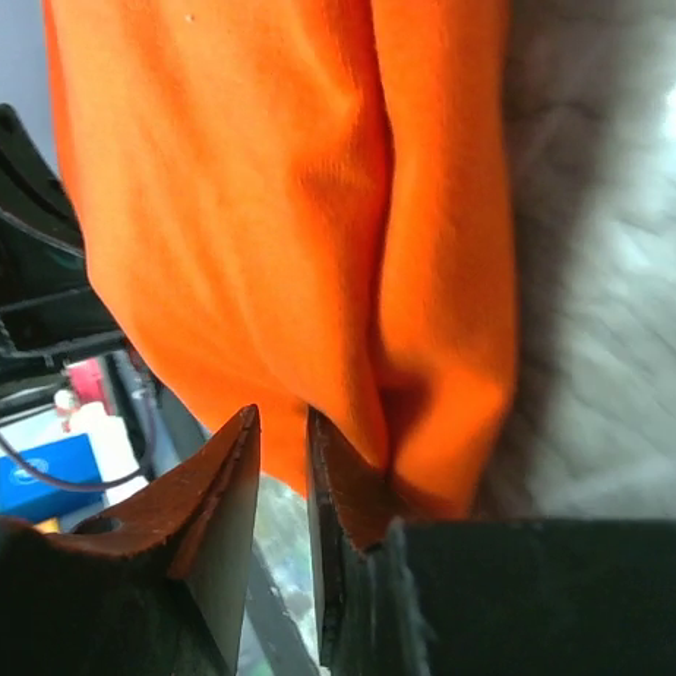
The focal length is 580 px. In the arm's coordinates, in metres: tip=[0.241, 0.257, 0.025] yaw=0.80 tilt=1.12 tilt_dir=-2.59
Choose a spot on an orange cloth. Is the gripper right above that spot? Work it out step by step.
Orange cloth: pixel (283, 167)
Going straight down, the gripper lands at: (282, 419)
Error right in the image ≈ 0.015 m
Error up in the image ≈ 0.072 m
Image right, in the arm's axes = (cos(yaw), sin(yaw)) = (cos(0.80), sin(0.80)) = (0.697, 0.717)
Image up, in the arm's axes = (-sin(yaw), cos(yaw)) = (-0.717, 0.697)
Move = error right × image right + error up × image up = 0.015 × (0.697, 0.717) + 0.072 × (-0.717, 0.697) = (-0.041, 0.061) m
Target = tip + move = (0.241, 0.257) + (-0.041, 0.061) = (0.200, 0.318) m
Distance to move = √((-0.041)² + 0.061²) = 0.073 m
Lined up (within 0.02 m)? 0.073 ≥ 0.02, so no
